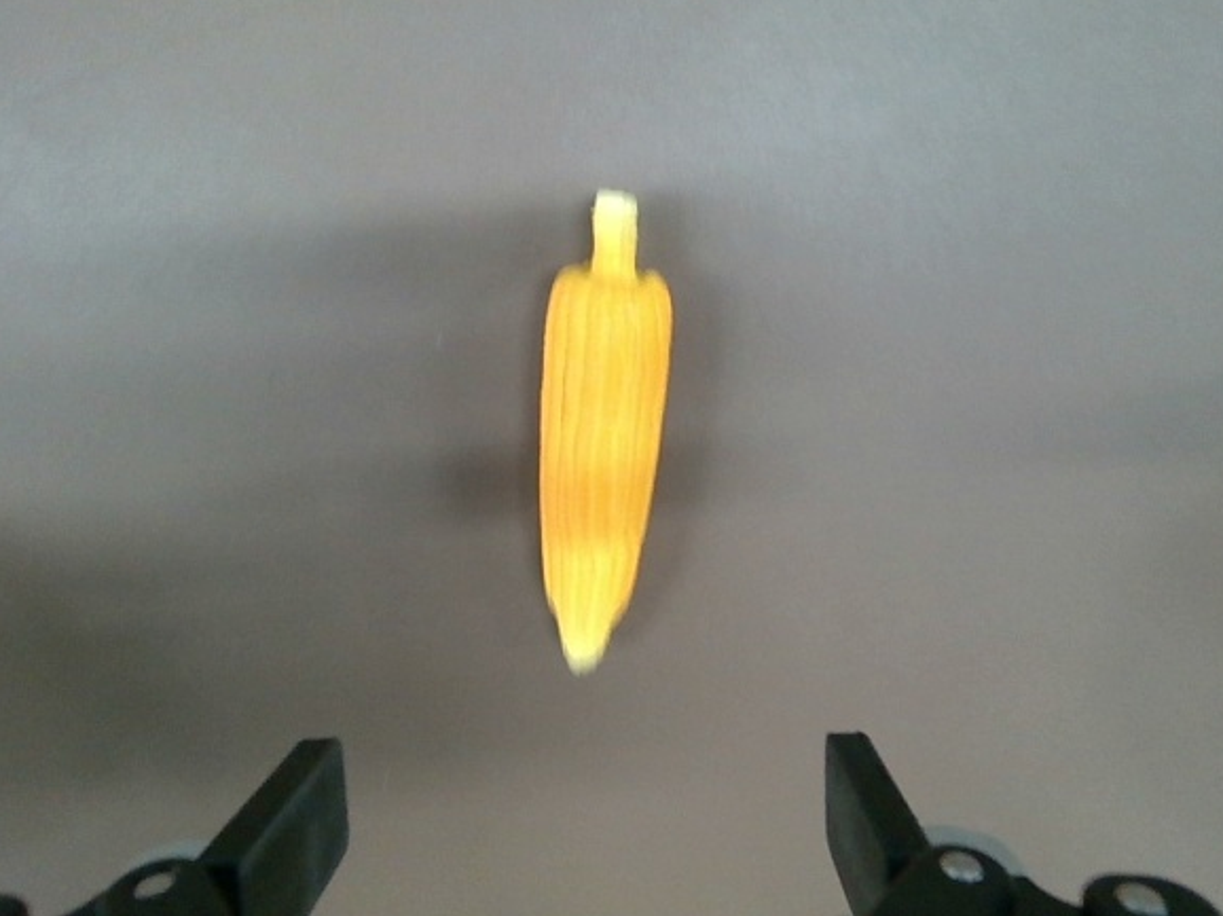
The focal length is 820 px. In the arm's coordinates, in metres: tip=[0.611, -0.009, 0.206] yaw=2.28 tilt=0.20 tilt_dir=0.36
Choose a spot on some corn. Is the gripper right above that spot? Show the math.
Corn: at (601, 434)
Where the gripper would land: (641, 459)
Error right in the image ≈ -0.016 m
Error up in the image ≈ 0.012 m
Image right, in the arm's axes = (cos(yaw), sin(yaw)) = (cos(2.28), sin(2.28)) = (-0.651, 0.759)
Image up, in the arm's axes = (-sin(yaw), cos(yaw)) = (-0.759, -0.651)
Move = error right * image right + error up * image up = -0.016 * (-0.651, 0.759) + 0.012 * (-0.759, -0.651) = (0.001, -0.020) m
Target = tip + move = (0.611, -0.009) + (0.001, -0.020) = (0.612, -0.029) m
Distance to move = sqrt(0.001^2 + (-0.020)^2) = 0.02002 m
Lined up (within 0.02 m)? 0.02002 >= 0.02, so no
